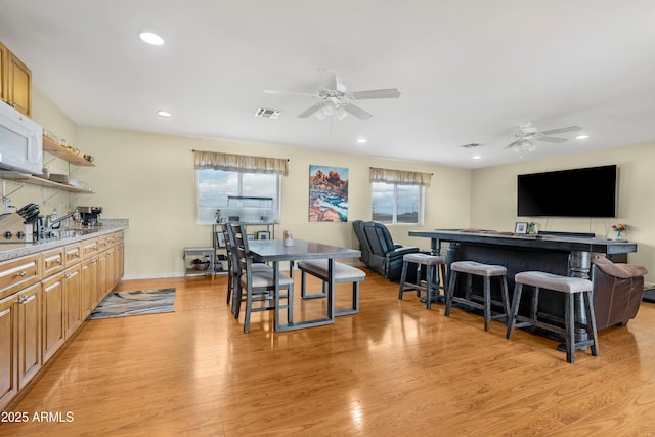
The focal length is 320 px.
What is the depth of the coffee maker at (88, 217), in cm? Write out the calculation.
Edge pixels: (76, 209), (102, 209)
Actual span ≈ 36.2 cm
Span in the image = 102 - 76 = 26 px
Distance = focal length * actual span / span in the image = 320 * 36.2 / 26 = 445.5 cm
